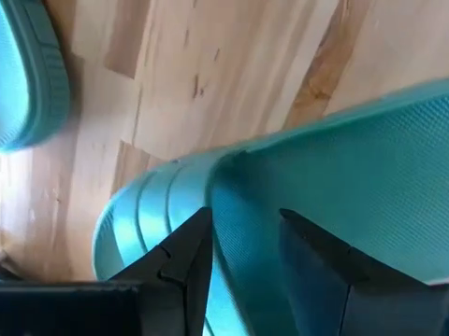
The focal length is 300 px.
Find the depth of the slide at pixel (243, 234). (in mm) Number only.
157
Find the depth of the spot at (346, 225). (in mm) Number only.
146
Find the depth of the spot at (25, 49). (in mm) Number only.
156
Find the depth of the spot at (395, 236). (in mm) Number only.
143
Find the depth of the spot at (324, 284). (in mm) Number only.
67
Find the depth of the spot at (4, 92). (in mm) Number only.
163
